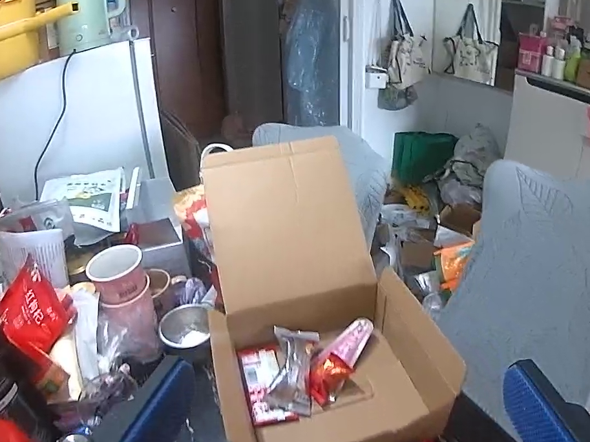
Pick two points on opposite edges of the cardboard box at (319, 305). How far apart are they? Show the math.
Actual span ≈ 26.8 cm
Opposite edges: (210, 323), (409, 292)
Span in pixels = √((409 − 210)² + (323 − 292)²) = 201 px
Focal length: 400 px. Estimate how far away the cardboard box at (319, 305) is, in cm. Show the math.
Distance from the camera = focal length × actual span ÷ span in pixels = 400 × 26.8 ÷ 201 = 53.3 cm
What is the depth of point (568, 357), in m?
0.652
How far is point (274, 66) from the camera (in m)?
2.848
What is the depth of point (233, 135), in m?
3.498
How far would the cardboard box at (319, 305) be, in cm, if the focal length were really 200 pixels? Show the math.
Distance from the camera = focal length × actual span ÷ span in pixels = 200 × 26.8 ÷ 201 = 26.7 cm
